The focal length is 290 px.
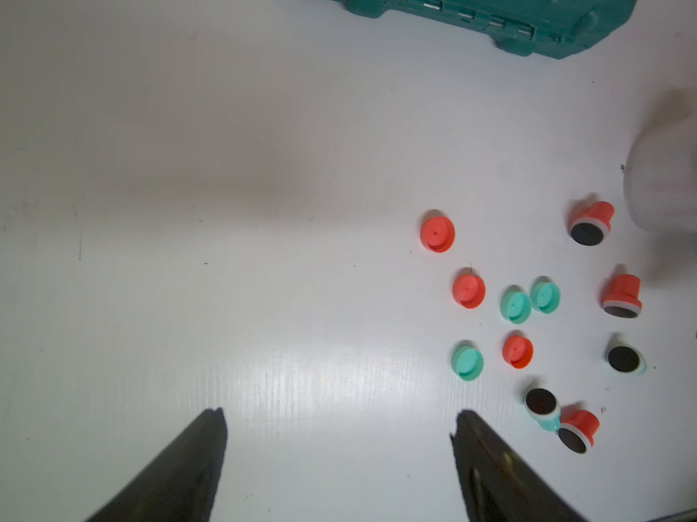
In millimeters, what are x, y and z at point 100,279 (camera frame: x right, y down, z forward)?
(-152, 11, 174)

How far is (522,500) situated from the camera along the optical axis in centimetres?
6.3

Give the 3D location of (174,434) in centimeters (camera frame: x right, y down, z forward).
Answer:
(-11.8, 11.0, 19.4)

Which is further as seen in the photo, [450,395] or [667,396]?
[667,396]

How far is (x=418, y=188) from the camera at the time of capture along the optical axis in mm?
226

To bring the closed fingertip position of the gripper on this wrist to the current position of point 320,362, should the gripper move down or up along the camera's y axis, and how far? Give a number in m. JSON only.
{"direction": "down", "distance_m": 0.021}

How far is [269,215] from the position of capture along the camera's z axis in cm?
19.8

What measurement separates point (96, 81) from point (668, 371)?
566 mm

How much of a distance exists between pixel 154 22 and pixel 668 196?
1.348 feet

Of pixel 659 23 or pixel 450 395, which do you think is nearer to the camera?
pixel 450 395

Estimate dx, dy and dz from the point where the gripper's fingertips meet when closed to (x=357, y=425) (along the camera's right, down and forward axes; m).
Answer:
(0.010, 0.072, 0.136)

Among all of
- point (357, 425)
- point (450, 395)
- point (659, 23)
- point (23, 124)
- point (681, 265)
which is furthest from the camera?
point (681, 265)

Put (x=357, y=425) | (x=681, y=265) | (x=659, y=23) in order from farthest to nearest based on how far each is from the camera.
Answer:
(x=681, y=265), (x=659, y=23), (x=357, y=425)

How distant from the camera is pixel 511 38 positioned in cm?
21.5

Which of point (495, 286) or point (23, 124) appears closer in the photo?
point (23, 124)

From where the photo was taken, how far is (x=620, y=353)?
0.952ft

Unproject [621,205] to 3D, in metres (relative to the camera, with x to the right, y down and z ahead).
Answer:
(0.262, -0.051, 0.288)

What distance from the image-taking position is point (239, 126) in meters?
0.19

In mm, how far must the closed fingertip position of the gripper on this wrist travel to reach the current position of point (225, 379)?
136

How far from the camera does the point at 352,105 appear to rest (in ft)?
0.68

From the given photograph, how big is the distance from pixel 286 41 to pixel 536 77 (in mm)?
206

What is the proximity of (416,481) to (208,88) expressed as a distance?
0.32 meters

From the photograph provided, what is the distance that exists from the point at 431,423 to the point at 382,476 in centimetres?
5.7

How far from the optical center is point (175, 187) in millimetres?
180

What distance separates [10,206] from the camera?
158 millimetres

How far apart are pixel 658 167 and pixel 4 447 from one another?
1.704ft

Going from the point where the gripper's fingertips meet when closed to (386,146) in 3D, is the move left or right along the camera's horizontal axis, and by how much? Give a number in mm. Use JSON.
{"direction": "right", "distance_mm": 31}
